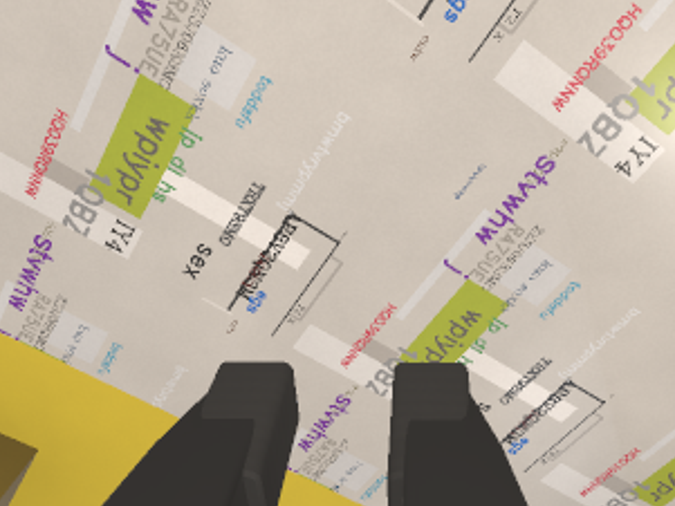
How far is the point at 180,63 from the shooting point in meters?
0.132

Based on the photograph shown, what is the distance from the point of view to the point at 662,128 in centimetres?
12.1

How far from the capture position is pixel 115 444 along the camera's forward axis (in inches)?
7.72

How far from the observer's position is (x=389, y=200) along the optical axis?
140mm

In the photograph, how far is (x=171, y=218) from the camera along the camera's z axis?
5.98 inches

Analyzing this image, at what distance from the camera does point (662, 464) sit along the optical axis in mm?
169

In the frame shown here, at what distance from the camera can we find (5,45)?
5.40 inches

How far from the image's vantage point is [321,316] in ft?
0.525
